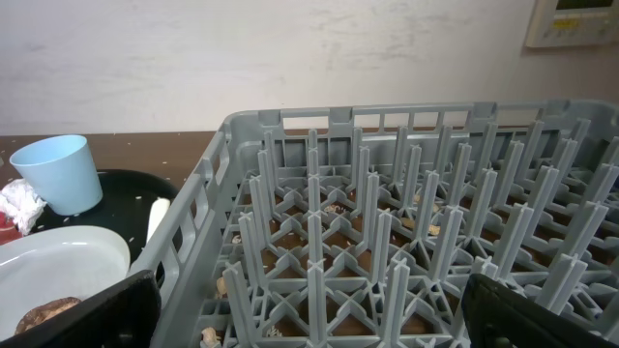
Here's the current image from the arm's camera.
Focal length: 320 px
The blue cup at <52, 162>, length end to end in mm? A rough figure will do.
Answer: Approx. 102mm
